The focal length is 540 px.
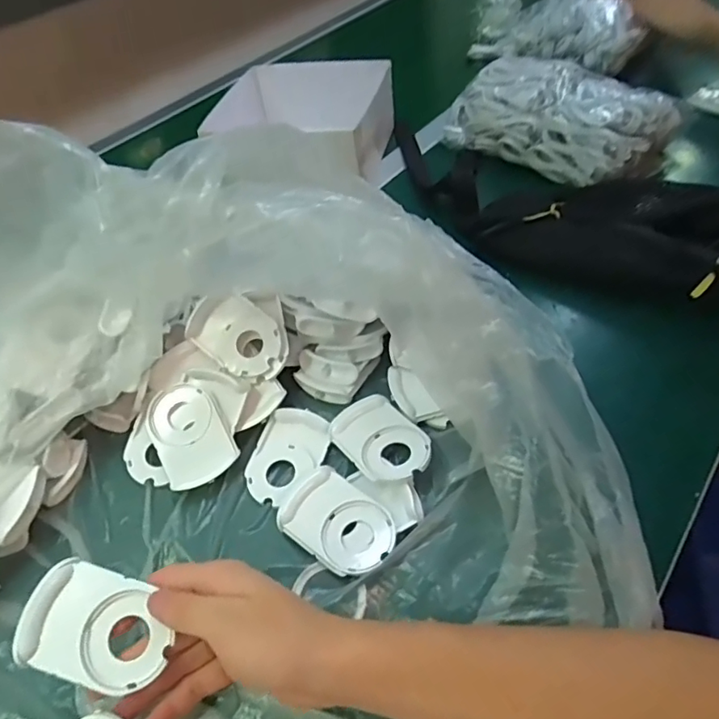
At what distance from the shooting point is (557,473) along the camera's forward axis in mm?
323

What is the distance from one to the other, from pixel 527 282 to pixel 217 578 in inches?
15.65

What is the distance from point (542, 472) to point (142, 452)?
1.031 ft

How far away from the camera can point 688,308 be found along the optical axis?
45.3 centimetres

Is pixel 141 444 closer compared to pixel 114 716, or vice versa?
pixel 114 716

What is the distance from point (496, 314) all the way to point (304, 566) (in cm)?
21.5

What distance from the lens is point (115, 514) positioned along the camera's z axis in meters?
0.421

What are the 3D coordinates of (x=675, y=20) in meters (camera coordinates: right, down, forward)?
(0.453, -0.486, 0.773)

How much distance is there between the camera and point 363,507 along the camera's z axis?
0.392 metres

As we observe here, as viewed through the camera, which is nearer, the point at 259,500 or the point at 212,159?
the point at 212,159

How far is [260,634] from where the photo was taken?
11.05 inches

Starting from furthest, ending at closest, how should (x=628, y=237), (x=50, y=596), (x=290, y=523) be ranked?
(x=628, y=237) > (x=290, y=523) > (x=50, y=596)

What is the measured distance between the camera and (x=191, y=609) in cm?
29.1

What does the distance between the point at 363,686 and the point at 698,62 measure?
2.797ft

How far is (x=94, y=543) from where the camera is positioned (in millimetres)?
402

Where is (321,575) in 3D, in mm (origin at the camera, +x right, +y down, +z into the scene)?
(-27, 150, 373)

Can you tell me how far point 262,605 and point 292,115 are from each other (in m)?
0.736

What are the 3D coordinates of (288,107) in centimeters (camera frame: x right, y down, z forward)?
(-10.8, -38.2, 81.7)

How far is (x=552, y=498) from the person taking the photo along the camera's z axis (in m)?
0.312

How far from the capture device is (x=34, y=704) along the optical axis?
0.326 meters

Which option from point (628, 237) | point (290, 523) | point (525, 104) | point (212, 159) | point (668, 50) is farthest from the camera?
point (668, 50)

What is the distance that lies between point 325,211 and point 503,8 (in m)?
0.749

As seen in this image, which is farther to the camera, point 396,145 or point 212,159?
point 396,145
